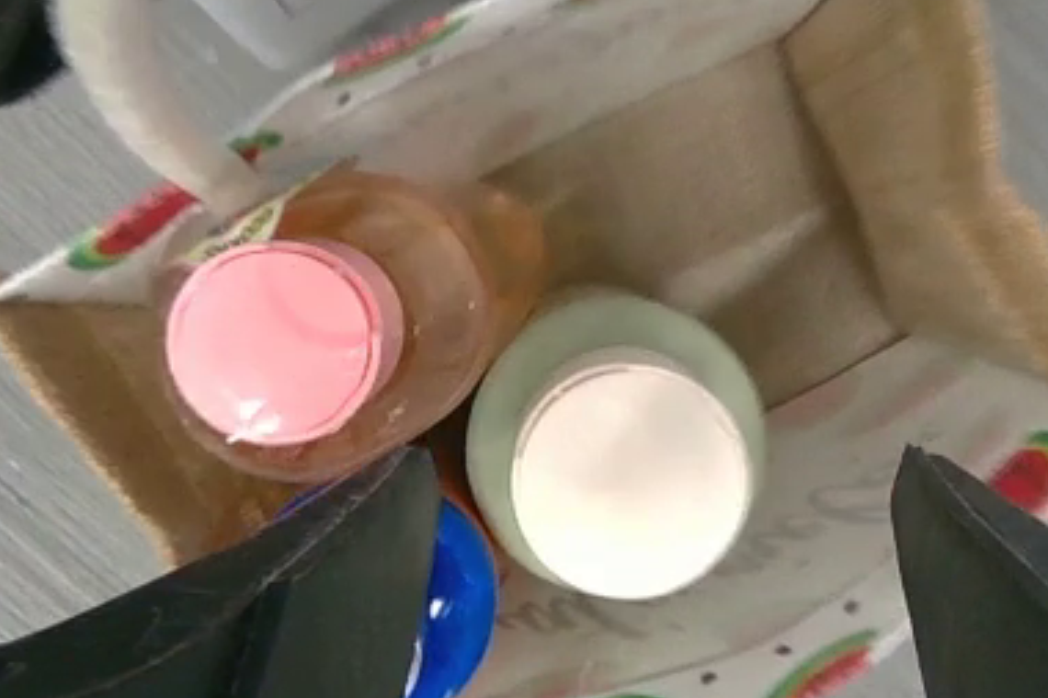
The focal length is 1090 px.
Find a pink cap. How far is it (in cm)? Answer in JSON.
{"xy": [285, 332], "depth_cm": 15.9}
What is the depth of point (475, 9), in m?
0.210
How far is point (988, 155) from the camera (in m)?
0.231
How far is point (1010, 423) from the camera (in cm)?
26.5
